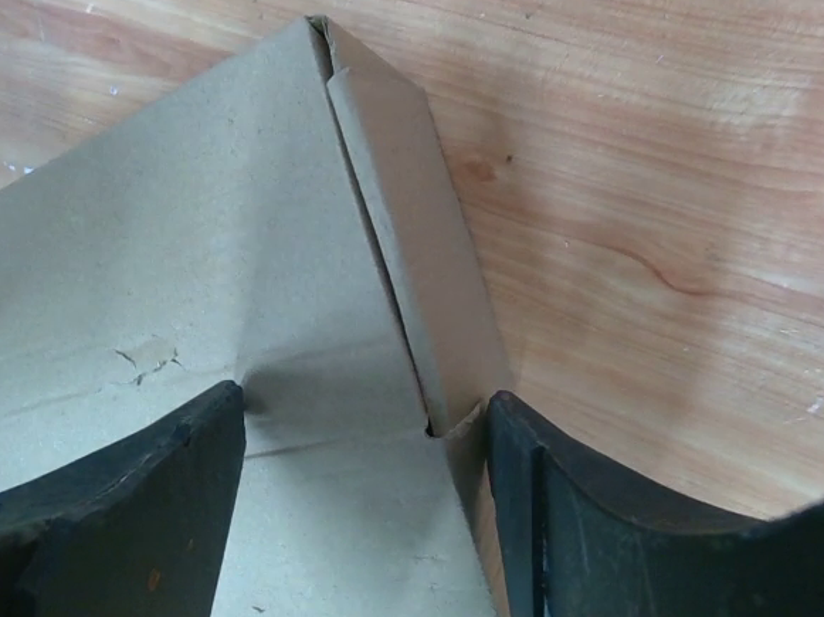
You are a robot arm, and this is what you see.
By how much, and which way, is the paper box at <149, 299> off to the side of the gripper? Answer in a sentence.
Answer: My estimate is 56 millimeters to the left.
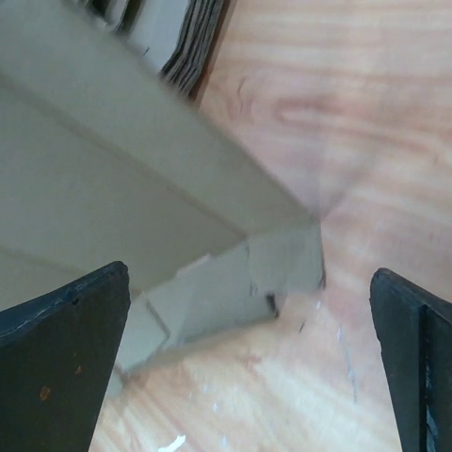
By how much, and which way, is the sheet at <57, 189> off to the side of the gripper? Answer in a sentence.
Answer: My estimate is 81 millimeters to the left.
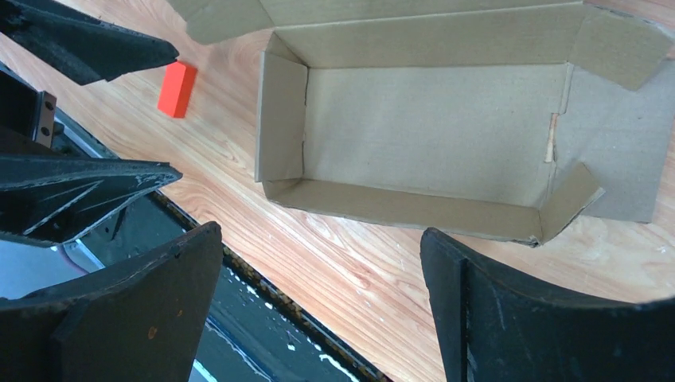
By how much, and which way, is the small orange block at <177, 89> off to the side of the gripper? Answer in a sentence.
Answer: My estimate is 141 millimeters to the left.
